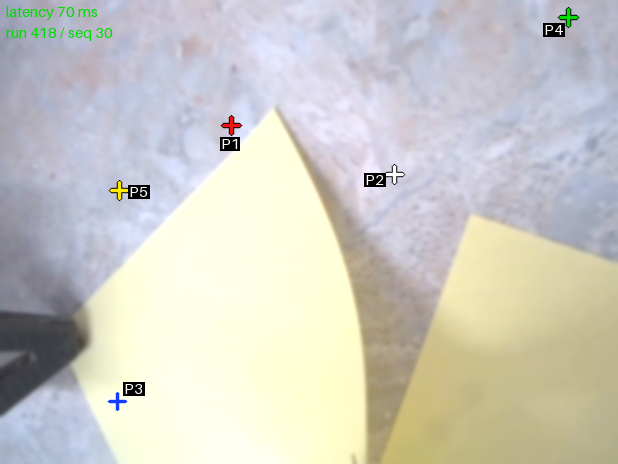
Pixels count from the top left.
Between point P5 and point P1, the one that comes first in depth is point P1.
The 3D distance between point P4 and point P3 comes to 21.2 cm.
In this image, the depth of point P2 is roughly 12.1 cm.
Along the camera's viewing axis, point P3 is 17.2 cm out.
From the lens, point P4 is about 10.1 cm away.
